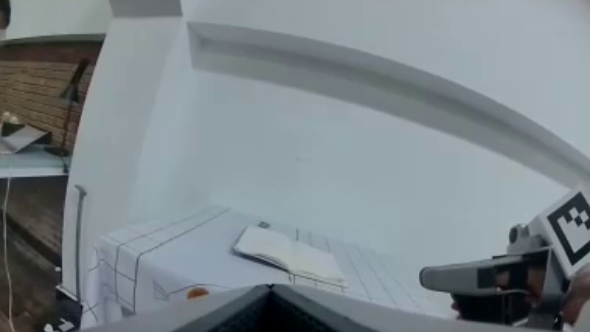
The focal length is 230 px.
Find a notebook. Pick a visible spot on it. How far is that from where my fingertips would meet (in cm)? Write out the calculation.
Where the fingertips would meet: at (290, 282), depth ≈ 11.0 cm
Notebook: at (289, 255), depth ≈ 61.9 cm
Ahead = object depth − fingertip depth = 61.9 − 11.0 = 50.9 cm
Right of the fingertips ≈ 3.5 cm
Down from the fingertips ≈ 16.6 cm
Distance = √(ahead² + right² + down²) = √(50.9² + 3.5² + 16.6²) = 53.7 cm
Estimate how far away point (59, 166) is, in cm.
87.7
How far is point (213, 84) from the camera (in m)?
0.99
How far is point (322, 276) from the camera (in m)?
0.53
